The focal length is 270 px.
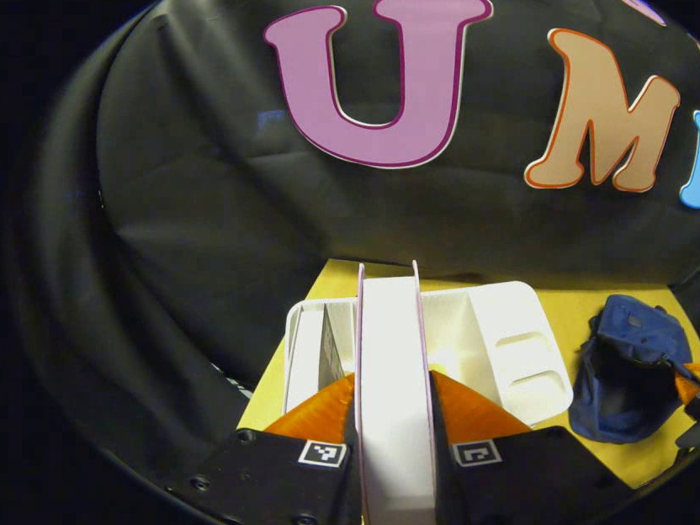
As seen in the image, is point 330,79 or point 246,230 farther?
point 246,230

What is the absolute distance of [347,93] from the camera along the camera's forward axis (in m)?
0.309

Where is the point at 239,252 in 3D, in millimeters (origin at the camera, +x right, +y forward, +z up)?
(-233, 532, 21)

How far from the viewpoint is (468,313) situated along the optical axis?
36.3 centimetres

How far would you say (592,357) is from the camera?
1.011ft

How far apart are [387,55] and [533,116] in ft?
0.732

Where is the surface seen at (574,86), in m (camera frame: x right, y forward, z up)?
(0.286, 0.187, 0.276)

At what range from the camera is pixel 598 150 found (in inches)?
9.77

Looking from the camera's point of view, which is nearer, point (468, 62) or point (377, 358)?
point (377, 358)

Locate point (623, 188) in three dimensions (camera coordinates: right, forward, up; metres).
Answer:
(0.490, 0.281, 0.157)

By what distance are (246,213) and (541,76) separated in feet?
1.820

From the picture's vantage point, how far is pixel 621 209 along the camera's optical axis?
0.317 m

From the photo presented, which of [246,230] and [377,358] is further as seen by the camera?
[246,230]

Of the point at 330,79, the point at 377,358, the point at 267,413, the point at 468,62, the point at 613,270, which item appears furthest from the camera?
the point at 613,270

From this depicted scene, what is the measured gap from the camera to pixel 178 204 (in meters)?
0.416

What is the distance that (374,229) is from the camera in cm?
49.7

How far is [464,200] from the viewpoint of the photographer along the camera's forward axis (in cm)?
39.6

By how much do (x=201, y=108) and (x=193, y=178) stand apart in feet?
0.464

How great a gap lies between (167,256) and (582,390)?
831mm

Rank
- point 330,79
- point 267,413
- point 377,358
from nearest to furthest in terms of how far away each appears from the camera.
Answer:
point 377,358 < point 330,79 < point 267,413

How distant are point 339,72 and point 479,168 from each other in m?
0.261

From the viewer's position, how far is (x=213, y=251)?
503mm

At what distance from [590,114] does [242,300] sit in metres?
0.784
